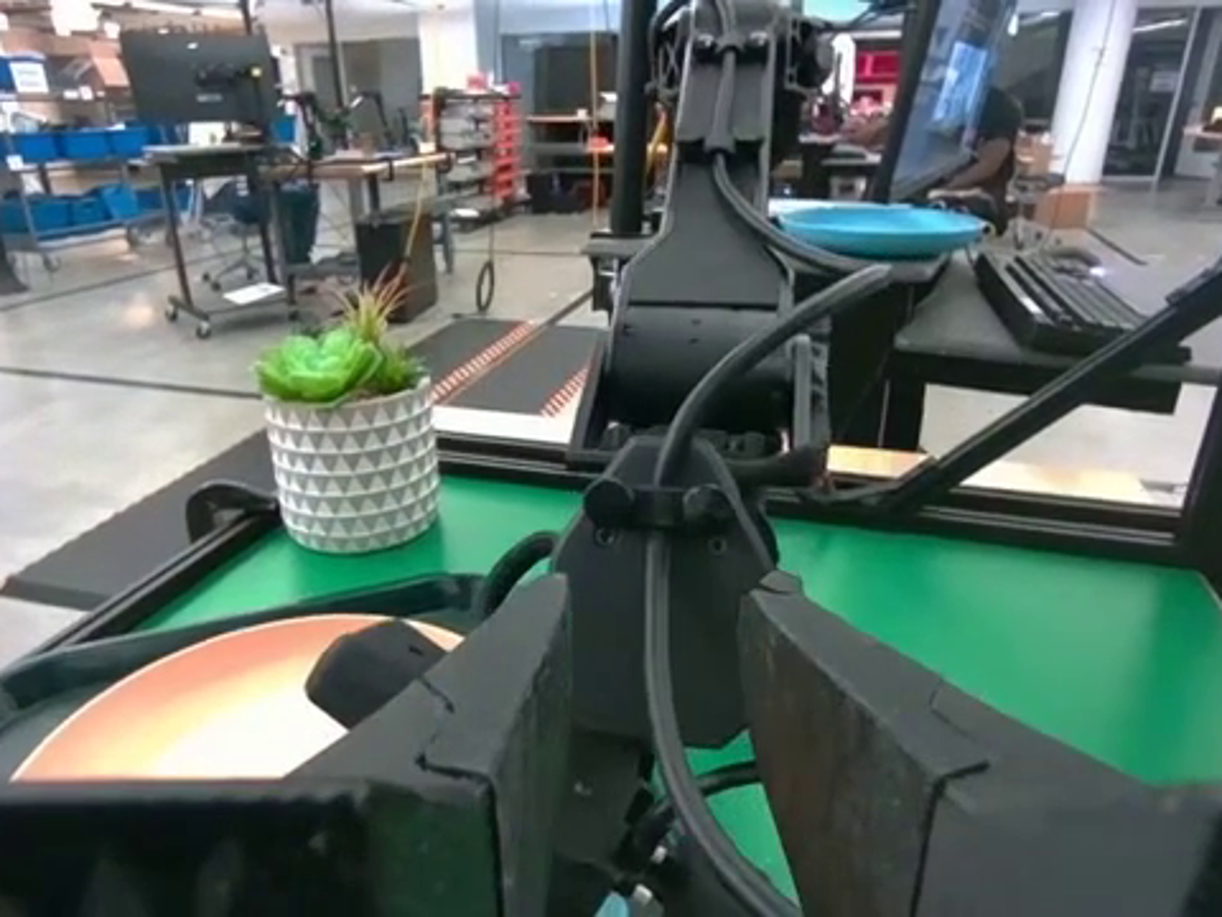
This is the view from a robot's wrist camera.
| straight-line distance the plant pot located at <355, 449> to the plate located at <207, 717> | 23.2 cm |
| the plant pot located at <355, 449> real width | 12.7 cm |
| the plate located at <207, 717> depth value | 48.3 cm |
